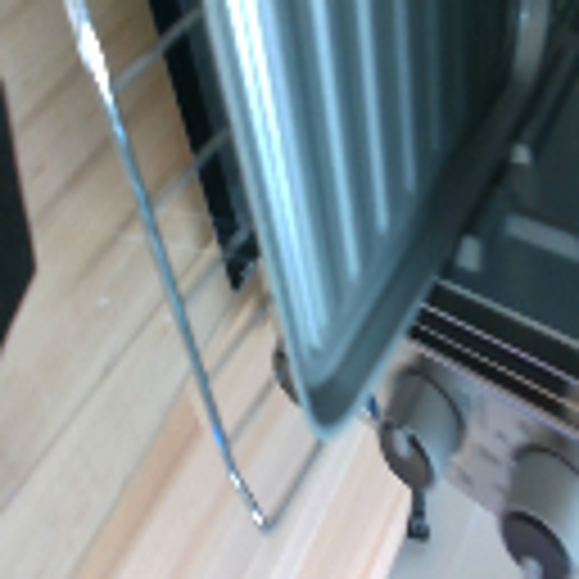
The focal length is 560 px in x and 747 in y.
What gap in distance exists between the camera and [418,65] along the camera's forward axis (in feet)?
0.692

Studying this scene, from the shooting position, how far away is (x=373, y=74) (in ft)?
0.617

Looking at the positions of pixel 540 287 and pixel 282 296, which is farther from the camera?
pixel 540 287

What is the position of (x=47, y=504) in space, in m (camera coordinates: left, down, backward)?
(0.108, 0.072, -0.250)

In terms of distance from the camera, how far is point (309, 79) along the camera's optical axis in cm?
16.2

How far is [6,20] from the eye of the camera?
195 mm

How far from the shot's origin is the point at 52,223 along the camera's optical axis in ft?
0.736

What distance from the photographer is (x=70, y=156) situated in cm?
22.4

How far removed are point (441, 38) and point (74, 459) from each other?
0.208m

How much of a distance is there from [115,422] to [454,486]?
0.166 metres

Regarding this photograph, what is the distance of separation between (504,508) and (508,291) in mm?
67

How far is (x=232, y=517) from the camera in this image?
368 millimetres

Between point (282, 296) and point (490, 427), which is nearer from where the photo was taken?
point (282, 296)

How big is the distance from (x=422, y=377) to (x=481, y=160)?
0.083 metres

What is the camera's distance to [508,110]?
0.921 ft

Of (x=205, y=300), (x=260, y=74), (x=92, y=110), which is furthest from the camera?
(x=205, y=300)

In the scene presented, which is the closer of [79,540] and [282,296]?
[282,296]

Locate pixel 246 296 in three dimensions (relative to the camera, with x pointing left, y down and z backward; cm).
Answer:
(2.6, 0.4, -33.2)

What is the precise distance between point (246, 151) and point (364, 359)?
3.72 inches

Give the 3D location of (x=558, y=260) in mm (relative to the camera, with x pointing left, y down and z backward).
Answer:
(-114, -9, -239)

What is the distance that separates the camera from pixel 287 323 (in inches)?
7.21

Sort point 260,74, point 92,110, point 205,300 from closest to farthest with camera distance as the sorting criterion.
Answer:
1. point 260,74
2. point 92,110
3. point 205,300

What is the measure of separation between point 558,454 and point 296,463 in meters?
0.228
